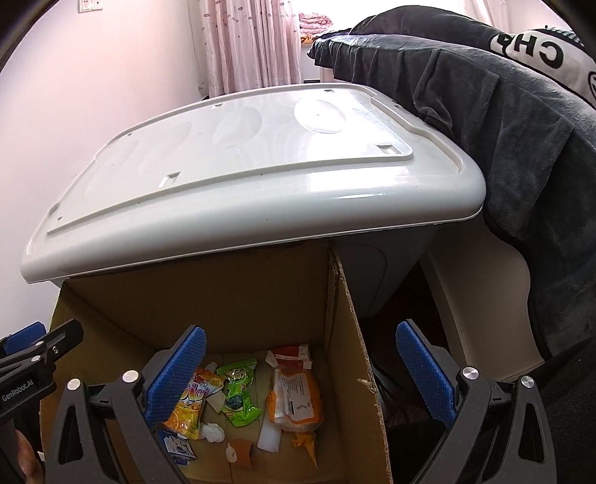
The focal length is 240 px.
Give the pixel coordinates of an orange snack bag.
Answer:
(187, 407)

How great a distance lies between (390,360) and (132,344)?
0.471m

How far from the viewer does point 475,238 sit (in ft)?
0.950

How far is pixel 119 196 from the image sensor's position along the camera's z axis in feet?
0.731

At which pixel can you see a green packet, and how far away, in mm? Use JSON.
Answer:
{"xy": [237, 393], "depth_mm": 349}

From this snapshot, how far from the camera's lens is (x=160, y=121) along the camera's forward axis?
0.441 metres

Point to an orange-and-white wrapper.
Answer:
(296, 396)

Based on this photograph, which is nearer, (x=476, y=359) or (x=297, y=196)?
(x=297, y=196)

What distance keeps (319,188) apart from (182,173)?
0.504ft

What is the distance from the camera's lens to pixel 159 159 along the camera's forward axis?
276 mm

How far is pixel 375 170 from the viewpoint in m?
0.198

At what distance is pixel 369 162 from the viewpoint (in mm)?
215

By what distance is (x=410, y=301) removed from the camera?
17.98 inches

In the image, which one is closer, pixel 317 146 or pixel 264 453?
pixel 317 146

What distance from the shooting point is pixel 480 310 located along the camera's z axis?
27.0 cm

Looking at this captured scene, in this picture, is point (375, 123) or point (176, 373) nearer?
point (176, 373)

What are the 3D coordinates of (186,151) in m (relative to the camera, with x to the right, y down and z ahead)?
(-0.150, -0.125, 0.278)

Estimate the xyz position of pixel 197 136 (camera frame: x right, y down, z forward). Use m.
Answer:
(-0.152, -0.163, 0.313)

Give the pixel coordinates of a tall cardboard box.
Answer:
[345,339]

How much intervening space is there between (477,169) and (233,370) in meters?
0.482

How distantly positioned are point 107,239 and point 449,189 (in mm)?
325
